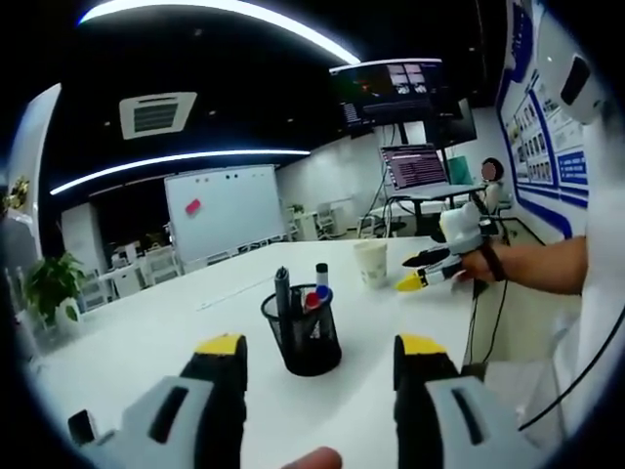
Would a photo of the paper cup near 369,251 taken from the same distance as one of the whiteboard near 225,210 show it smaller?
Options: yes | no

yes

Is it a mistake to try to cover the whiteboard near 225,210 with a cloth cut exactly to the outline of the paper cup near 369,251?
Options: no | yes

yes

